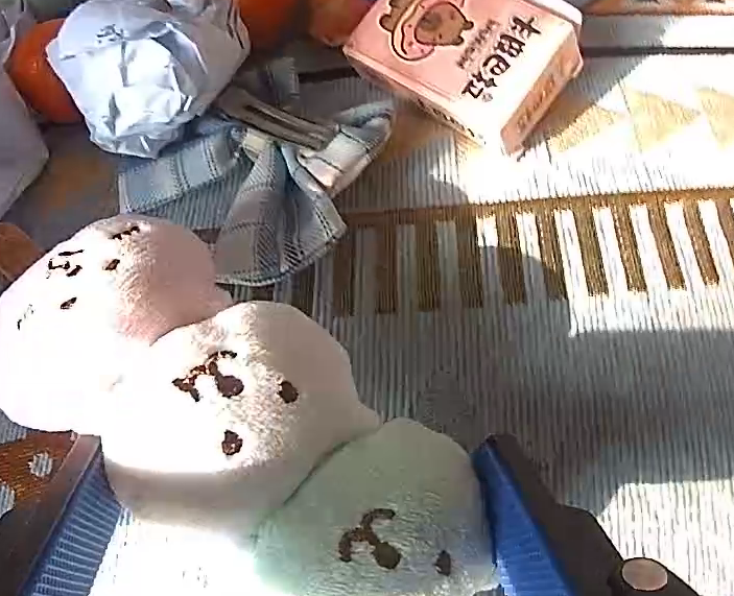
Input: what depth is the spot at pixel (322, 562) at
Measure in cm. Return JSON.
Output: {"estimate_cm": 9}
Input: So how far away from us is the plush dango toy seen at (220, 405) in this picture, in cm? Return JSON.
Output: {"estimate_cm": 10}
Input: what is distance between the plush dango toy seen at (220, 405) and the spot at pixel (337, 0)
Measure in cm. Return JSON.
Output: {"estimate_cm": 14}
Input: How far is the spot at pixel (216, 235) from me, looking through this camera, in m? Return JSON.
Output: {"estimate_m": 0.17}
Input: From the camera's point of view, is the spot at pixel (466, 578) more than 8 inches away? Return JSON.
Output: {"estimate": false}
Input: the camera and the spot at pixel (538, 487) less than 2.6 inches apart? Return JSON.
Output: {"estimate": false}
